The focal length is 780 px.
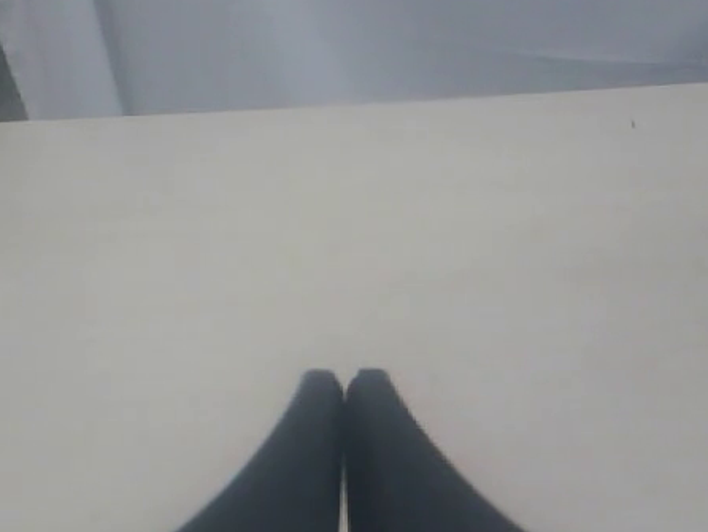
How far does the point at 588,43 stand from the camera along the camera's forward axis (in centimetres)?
89.3

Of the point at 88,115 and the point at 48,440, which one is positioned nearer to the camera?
the point at 48,440

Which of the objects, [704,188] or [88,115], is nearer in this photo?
[704,188]

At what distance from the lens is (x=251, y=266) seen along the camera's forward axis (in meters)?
0.477

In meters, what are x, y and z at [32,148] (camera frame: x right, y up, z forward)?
(-0.257, 0.094, 0.622)

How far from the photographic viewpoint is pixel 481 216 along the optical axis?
1.685ft

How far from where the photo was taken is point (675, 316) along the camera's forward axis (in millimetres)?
423

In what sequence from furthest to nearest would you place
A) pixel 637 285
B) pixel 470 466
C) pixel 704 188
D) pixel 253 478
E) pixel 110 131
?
pixel 110 131
pixel 704 188
pixel 637 285
pixel 470 466
pixel 253 478

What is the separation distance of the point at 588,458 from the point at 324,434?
11.12 inches

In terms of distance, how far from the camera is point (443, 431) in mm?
365

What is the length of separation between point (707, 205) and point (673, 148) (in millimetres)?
81

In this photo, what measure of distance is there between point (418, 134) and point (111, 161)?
239 mm

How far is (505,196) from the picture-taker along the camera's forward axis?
53.3cm

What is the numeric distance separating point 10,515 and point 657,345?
315 millimetres

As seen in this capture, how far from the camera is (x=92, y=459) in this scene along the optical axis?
14.15 inches

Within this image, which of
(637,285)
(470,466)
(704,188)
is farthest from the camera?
(704,188)

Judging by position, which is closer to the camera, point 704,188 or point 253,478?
point 253,478

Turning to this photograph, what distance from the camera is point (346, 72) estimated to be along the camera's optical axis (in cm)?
83.3

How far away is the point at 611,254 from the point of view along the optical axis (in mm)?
473

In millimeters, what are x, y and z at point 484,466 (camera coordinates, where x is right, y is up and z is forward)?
(57, -87, 348)

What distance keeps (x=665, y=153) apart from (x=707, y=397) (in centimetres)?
25.5

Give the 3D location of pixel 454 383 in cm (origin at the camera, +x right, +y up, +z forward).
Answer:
(5.0, -5.8, 38.9)

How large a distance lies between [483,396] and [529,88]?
616 millimetres
